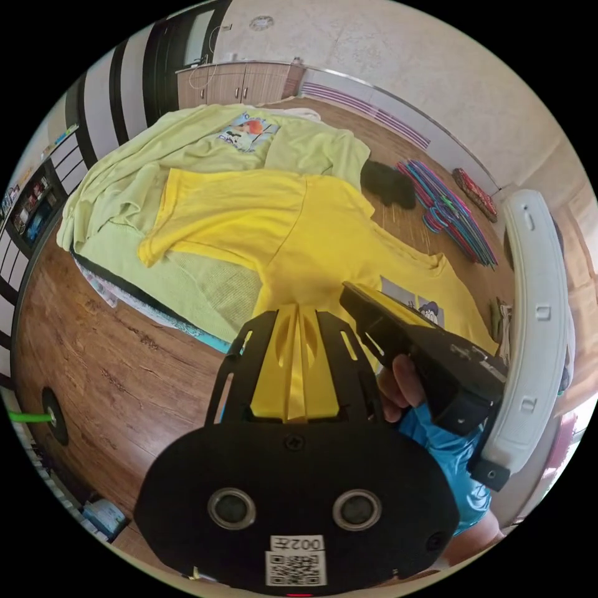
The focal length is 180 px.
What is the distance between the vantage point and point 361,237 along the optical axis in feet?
0.932

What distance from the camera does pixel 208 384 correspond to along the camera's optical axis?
73.4 cm

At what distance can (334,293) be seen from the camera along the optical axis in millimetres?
230

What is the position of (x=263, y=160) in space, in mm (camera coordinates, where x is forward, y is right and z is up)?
(301, -84, 312)

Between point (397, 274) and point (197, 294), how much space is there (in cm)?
34.2

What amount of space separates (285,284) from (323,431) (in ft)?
0.531

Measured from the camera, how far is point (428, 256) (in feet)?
1.292

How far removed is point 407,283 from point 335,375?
1.073 feet

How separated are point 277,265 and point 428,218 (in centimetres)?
56.4

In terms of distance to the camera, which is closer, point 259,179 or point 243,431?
point 243,431

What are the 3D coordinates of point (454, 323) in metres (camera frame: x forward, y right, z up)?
(0.333, 0.374, -0.047)

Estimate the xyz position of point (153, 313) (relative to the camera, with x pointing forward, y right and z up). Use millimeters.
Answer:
(221, -237, -14)

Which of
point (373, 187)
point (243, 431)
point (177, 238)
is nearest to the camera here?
point (243, 431)

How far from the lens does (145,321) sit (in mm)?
728

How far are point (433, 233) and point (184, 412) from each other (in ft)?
4.277

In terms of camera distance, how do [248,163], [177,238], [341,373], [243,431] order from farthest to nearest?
[248,163], [177,238], [341,373], [243,431]

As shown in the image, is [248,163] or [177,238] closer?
[177,238]

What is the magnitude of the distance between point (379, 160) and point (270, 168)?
0.651m

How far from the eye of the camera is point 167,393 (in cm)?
66.0

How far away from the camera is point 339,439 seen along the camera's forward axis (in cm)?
4.6

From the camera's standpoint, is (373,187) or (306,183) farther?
(373,187)

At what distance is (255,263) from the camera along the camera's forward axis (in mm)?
182

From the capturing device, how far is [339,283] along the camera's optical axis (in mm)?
240
